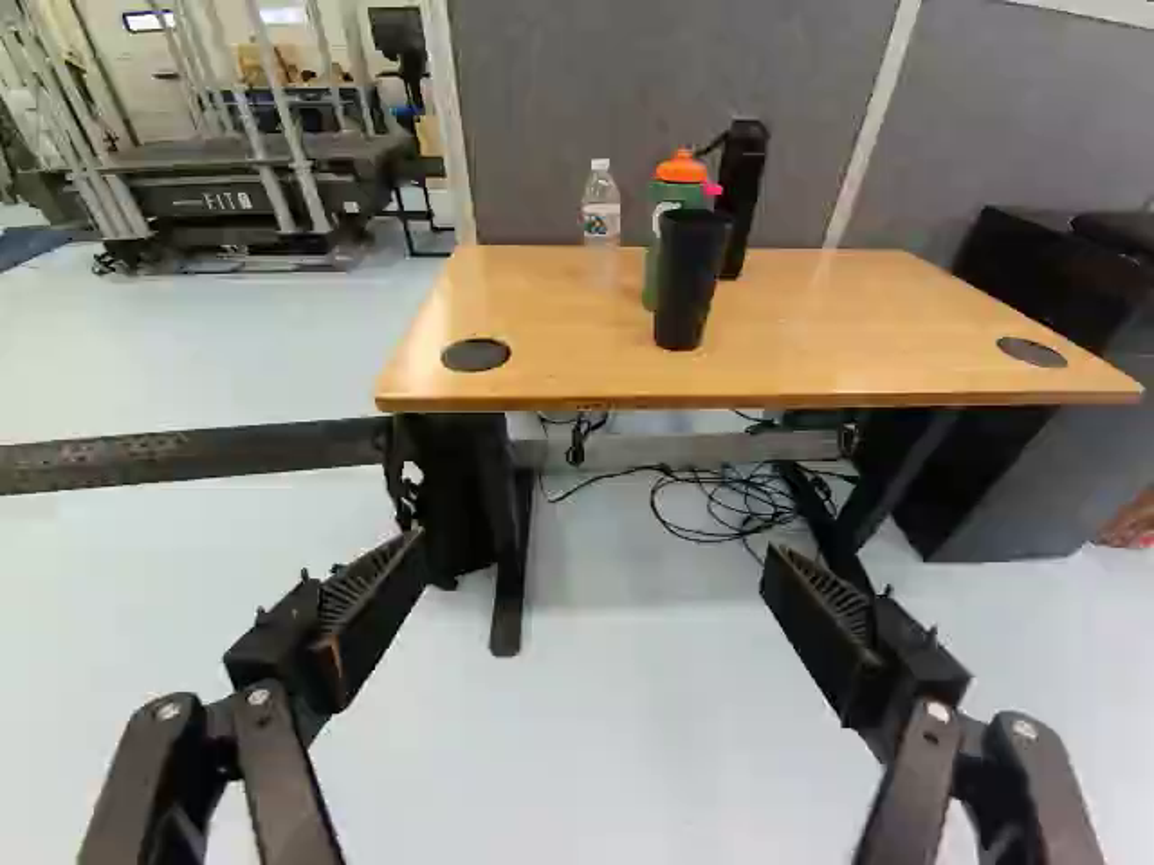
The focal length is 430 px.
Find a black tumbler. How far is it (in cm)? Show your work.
Location: (695, 235)
Opposite edges: (688, 349), (696, 209)
Size in pixels = √((696 - 688)² + (349 - 209)²) = 140 px
Actual size ≈ 18.0 cm
Depth = focal length · actual size / size in pixels = 430 · 18.0 / 140 = 55.3 cm
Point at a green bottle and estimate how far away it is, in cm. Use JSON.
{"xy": [678, 181], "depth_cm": 59.5}
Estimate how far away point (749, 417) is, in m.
1.459
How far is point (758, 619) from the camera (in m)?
1.063
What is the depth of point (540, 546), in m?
1.221
